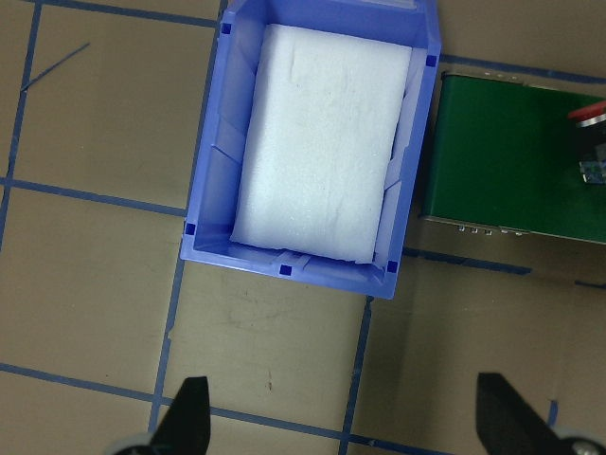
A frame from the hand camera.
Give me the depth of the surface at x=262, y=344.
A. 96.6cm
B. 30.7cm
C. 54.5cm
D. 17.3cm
C.

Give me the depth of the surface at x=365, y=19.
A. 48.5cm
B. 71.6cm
A.

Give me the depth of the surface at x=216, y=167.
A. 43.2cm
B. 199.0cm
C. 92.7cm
A.

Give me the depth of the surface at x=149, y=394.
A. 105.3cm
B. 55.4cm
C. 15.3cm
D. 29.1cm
B.

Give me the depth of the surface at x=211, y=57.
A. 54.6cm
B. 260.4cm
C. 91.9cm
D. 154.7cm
A.

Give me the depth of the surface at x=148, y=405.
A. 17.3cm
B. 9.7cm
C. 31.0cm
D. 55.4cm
D.

